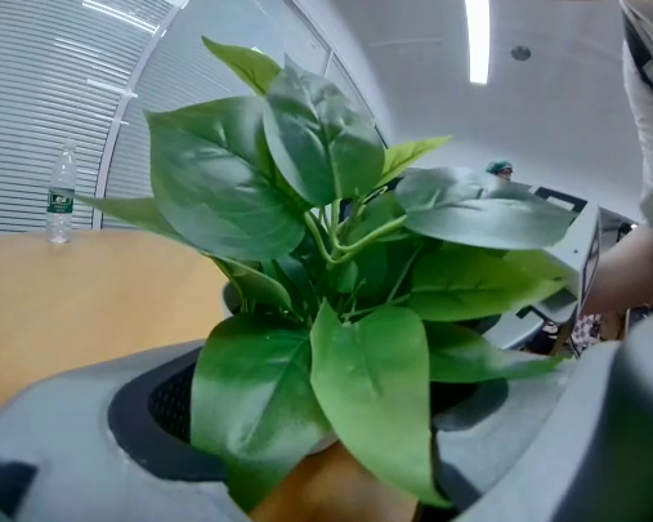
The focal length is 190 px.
the surface at (x=468, y=133) camera distance (cm): 233
the surface at (x=473, y=155) depth estimate (cm): 234
farther target (the surface at (x=200, y=279), the surface at (x=390, y=98)): surface at (x=390, y=98)
camera depth of the surface at (x=144, y=181) (cm): 57
dist the surface at (x=200, y=279) to the surface at (x=434, y=108) (cm): 393
the surface at (x=407, y=128) camera range (cm): 277
camera depth of the surface at (x=434, y=108) (cm): 247
